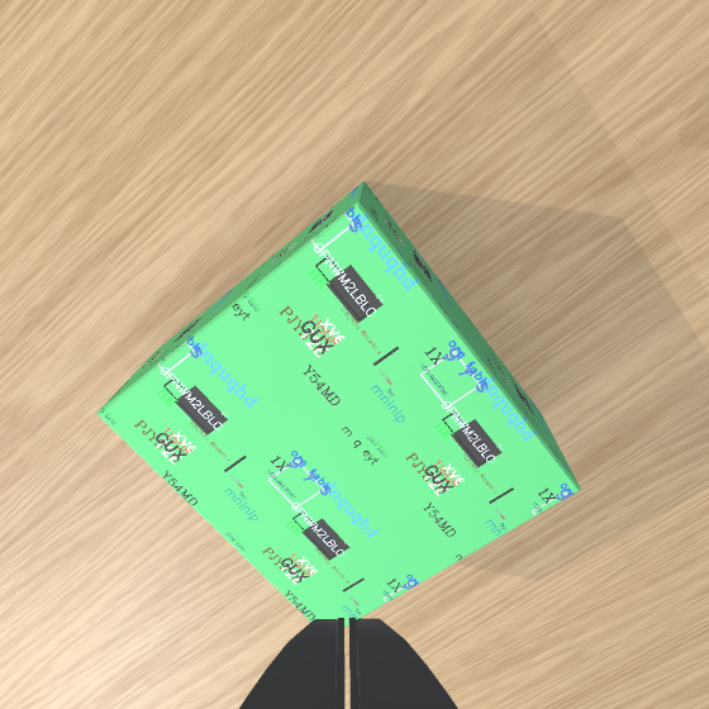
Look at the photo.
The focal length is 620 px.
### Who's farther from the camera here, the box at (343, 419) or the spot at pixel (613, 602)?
the spot at pixel (613, 602)

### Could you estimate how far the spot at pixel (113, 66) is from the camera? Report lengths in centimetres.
18.8 centimetres

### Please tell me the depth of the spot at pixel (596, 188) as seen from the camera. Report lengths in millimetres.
195 millimetres

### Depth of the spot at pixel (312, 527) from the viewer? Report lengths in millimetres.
186 millimetres

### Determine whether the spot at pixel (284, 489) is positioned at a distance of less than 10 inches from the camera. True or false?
true

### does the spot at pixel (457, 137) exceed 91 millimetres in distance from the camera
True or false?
true

